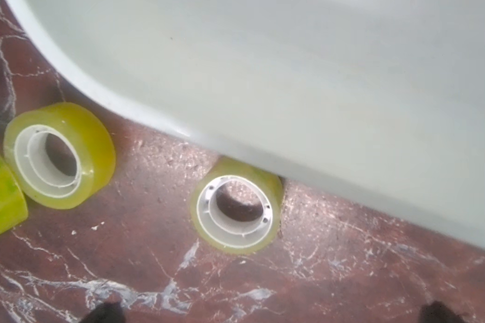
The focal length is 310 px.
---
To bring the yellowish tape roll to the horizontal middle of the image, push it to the right.
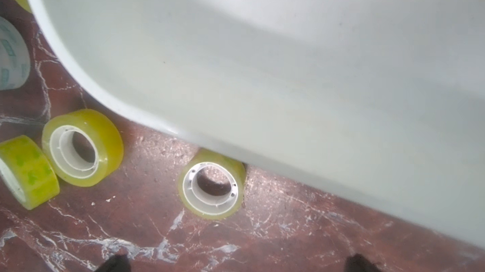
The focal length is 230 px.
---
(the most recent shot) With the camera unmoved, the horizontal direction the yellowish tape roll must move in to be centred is right.
